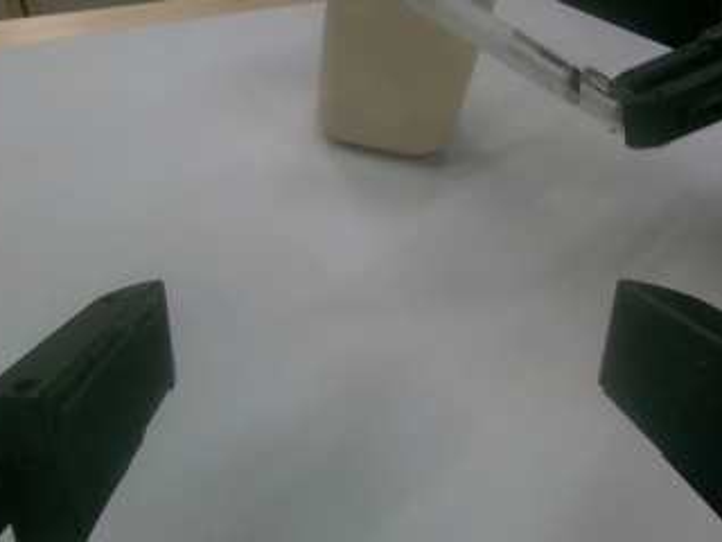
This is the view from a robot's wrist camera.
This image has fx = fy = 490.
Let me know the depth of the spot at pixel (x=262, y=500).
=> 153 millimetres
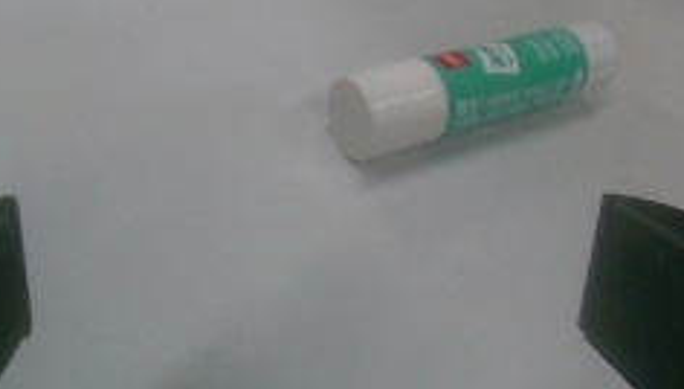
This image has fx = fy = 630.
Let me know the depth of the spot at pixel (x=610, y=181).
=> 213 millimetres
